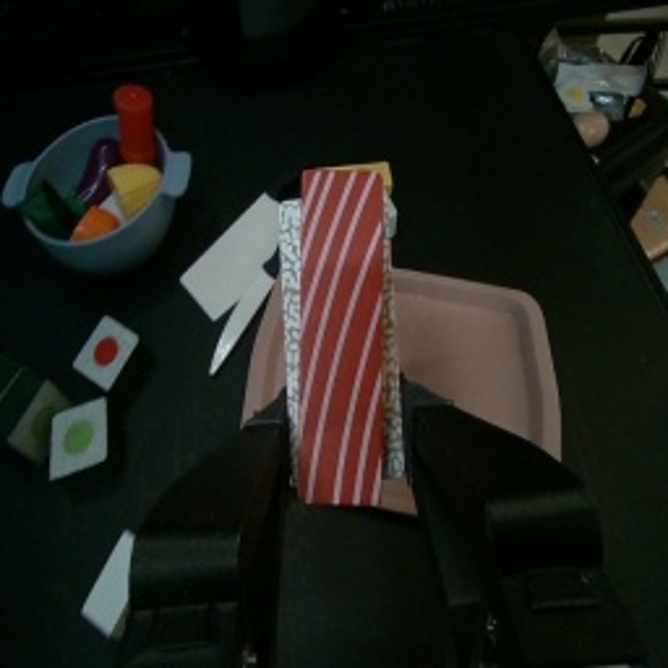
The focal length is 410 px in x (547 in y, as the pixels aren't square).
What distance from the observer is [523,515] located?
7.3cm

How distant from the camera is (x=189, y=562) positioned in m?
0.070

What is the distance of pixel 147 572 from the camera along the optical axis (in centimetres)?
6.9

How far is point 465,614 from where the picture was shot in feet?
0.329
